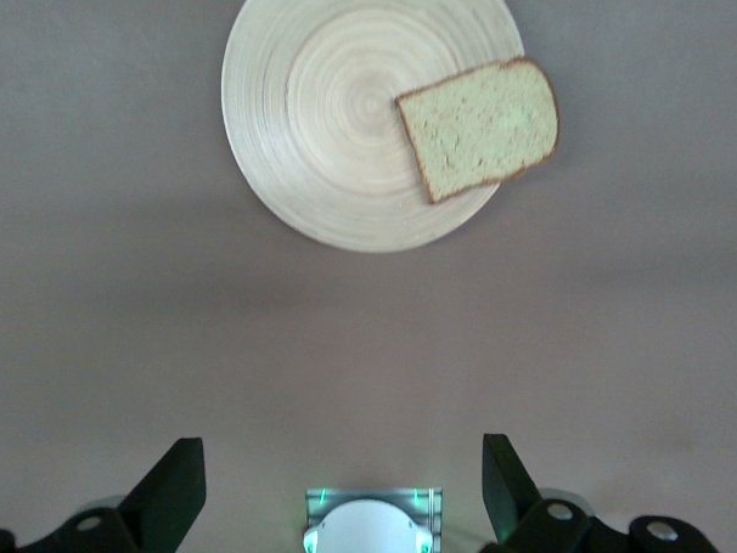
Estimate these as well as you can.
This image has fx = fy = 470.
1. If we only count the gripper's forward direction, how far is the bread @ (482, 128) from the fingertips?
30.8 centimeters
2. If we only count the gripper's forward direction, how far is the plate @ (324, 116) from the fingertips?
35.1 centimeters
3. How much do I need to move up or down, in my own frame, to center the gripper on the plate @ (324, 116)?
19.1 centimeters up
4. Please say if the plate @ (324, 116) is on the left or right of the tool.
left
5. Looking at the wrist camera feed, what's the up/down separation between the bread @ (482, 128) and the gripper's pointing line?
17.0 centimeters up
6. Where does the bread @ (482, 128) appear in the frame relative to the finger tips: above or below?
above
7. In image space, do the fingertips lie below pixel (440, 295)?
yes
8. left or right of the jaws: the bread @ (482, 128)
right
